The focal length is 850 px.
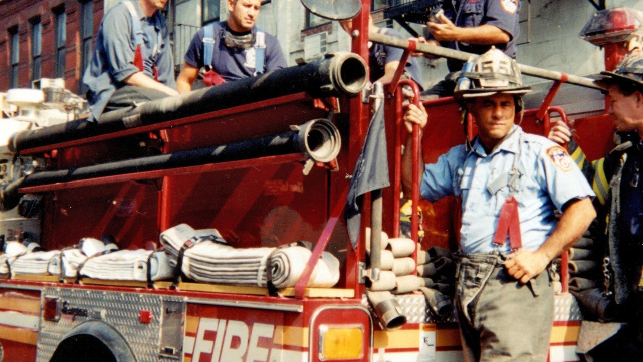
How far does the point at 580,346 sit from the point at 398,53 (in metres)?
2.31

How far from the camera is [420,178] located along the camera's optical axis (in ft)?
12.7

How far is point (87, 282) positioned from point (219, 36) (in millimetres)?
1793

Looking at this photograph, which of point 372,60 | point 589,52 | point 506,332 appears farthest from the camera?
point 589,52

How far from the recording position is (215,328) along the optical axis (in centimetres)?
354

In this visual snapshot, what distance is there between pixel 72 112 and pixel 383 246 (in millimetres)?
4038

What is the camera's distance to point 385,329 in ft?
10.5

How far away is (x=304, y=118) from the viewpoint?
11.8ft

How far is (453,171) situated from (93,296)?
1937mm

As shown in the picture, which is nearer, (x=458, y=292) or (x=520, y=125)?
(x=458, y=292)

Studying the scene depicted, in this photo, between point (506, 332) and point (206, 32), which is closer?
point (506, 332)

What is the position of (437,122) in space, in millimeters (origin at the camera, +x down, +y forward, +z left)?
(-290, 4208, -575)

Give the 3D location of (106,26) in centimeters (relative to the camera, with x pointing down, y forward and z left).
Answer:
(-92, 514, 128)

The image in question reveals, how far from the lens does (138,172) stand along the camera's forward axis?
172 inches

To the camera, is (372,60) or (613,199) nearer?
(613,199)

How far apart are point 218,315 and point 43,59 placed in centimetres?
2660

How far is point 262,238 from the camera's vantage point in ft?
12.6

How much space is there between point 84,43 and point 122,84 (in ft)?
73.2

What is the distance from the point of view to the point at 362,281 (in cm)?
328

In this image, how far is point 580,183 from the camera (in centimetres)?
340

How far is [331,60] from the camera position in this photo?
3.31 metres

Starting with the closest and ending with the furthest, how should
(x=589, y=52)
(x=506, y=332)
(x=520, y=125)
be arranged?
1. (x=506, y=332)
2. (x=520, y=125)
3. (x=589, y=52)

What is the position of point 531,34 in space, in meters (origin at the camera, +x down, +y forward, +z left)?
(-2.37, 13.66, -3.41)
